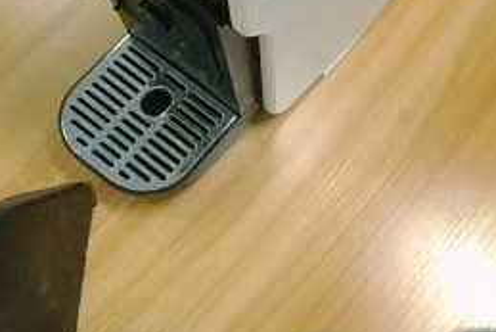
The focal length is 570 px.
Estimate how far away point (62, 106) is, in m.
0.318
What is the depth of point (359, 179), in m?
0.347
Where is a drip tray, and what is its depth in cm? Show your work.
Position in the image: (140, 121)
Endpoints: (82, 78), (196, 166)
Size in the image = √((196 − 82)² + (166 − 78)²) = 144 px
Actual size ≈ 8.3 cm
Distance = focal length × actual size / size in the image = 570 × 8.3 / 144 = 32.9 cm
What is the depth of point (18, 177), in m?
0.334
